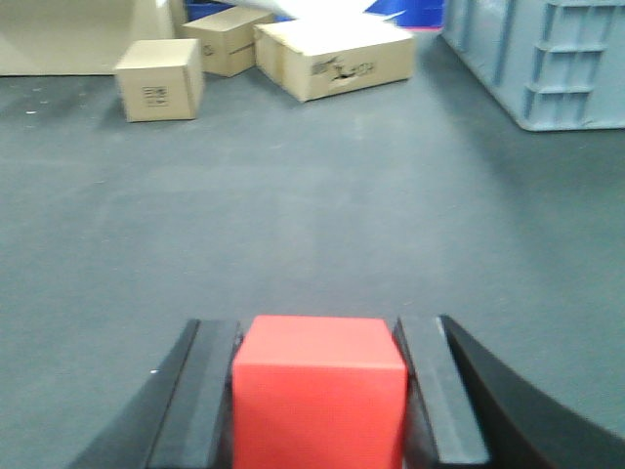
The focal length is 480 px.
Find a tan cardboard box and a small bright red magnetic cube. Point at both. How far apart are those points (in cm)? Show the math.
Tan cardboard box: at (159, 72), depth ≈ 77.9 cm
Small bright red magnetic cube: at (319, 381), depth ≈ 9.0 cm
Gap across the image ≈ 36.1 cm
Depth gap = 77.9 − 9.0 = 68.9 cm
Straight-line distance = √(gap across the image² + depth gap²) = √(36.1² + 68.9²) = 77.8 cm
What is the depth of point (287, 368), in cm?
9.0
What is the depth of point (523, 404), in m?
0.076
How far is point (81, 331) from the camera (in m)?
0.461
